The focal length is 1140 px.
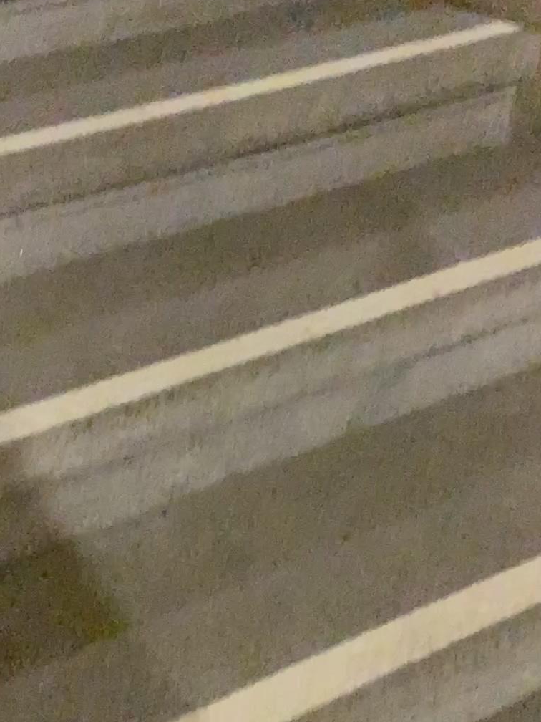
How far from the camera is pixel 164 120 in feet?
4.53

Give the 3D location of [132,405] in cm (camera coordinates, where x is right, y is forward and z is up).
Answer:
(-14, 112, -4)

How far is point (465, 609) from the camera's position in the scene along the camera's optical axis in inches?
41.2

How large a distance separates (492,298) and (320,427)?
0.79ft

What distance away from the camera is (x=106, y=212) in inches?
54.7

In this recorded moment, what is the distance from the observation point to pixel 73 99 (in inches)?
57.3

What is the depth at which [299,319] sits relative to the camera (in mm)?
1235

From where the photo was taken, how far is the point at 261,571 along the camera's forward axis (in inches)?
44.2

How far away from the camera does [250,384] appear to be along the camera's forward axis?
1167mm

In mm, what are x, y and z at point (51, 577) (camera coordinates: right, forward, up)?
(-219, 1132, -217)

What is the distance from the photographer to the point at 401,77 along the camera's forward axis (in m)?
1.50

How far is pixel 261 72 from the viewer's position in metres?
1.48

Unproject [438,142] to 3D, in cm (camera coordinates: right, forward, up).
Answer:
(22, 155, 29)
